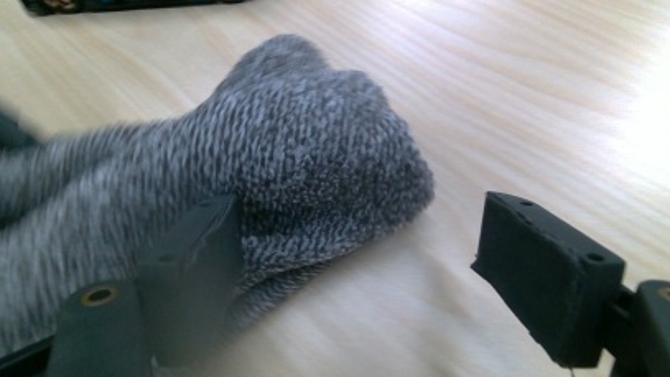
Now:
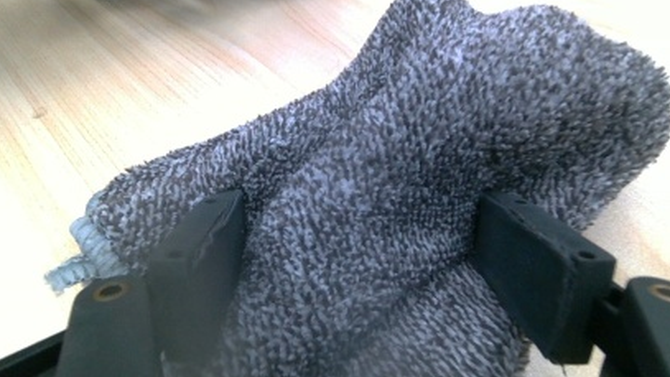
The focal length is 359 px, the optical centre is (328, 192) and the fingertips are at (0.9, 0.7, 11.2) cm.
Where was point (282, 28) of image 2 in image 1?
[202, 54]
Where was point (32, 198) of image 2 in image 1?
out of view
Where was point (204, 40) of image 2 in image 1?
[131, 64]
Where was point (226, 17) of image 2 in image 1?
[152, 40]
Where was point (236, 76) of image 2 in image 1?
[152, 98]
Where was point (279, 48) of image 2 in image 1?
[196, 73]
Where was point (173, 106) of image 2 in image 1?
[88, 123]
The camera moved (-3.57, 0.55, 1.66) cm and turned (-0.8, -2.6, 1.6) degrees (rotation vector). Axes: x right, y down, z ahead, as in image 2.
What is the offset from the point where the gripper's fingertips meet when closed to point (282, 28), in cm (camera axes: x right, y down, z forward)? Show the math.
Match in image 1: (202, 54)
Lens distortion: small
Corrected for the turn = (202, 54) rotated by (0.8, 2.6, -1.6) degrees = (216, 54)
Disparity in x = 216 − 282 = -66 px
Pixels from centre = 216 − 328 = -112 px
Depth = (focal length × move right − pixels from centre × move ahead) / disparity = (359 × (-3.57) − (-112) × 1.66) / (-66) = (-1281.63 − (-185.92)) / (-66) = -1095.71 / (-66) = 16.6 cm
Right of the camera = (x − centre x) × depth / focal length = (282 − 328) × 16.6 / 359 = -2.1 cm
Down from the camera = (y − centre y) × depth / focal length = (28 − 192) × 16.6 / 359 = -7.6 cm
From the fingertips = (right, down, depth) − fingertips = (-2.1, -7.6, 16.6) − (0.9, 0.7, 11.2) = (-3.0, -8.3, 5.4) cm
Is that point where the fingertips would close? no
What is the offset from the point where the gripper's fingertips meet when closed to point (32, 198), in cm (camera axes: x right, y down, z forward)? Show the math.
Match in image 1: out of view, so can't triangulate
Estimated depth ≈ 12.9 cm
Right of the camera ≈ -10.8 cm
Down from the camera ≈ 0.2 cm
From the fingertips = (right, down, depth) − fingertips = (-10.8, 0.2, 12.9) − (0.9, 0.7, 11.2) = (-11.7, -0.5, 1.7) cm
Is that point where the fingertips would close? no
